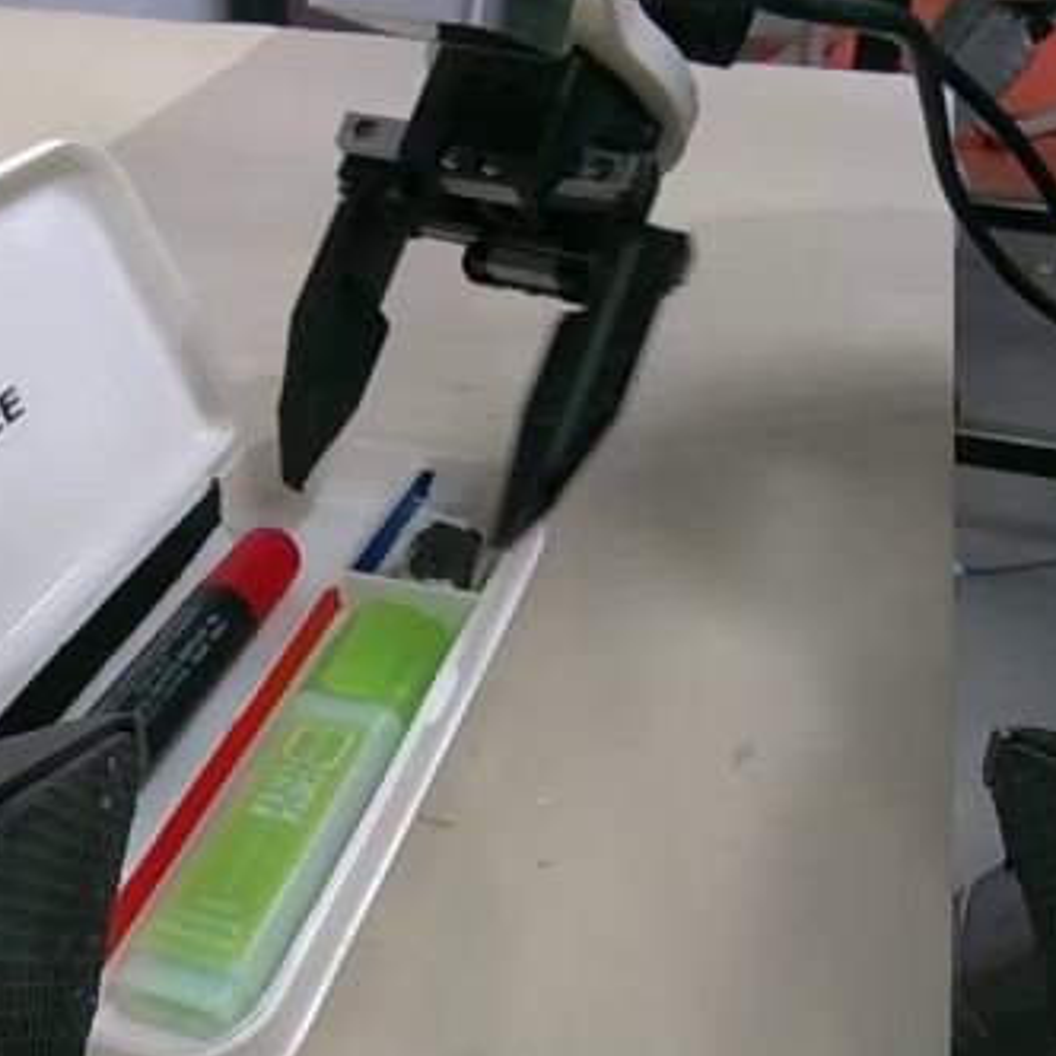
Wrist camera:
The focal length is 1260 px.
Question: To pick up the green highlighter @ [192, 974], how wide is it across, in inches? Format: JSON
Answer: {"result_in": 1.0}

